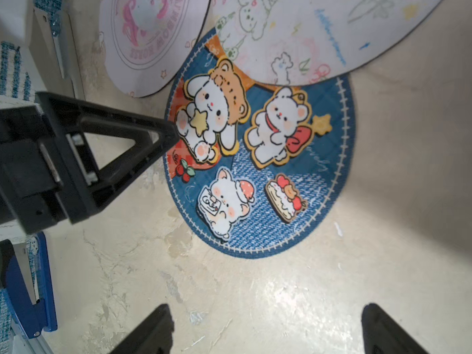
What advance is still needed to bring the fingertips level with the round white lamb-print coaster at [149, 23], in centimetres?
Around 22.0 cm

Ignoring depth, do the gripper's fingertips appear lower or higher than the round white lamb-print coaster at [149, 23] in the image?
Lower

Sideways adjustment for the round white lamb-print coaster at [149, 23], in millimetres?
125 mm to the left

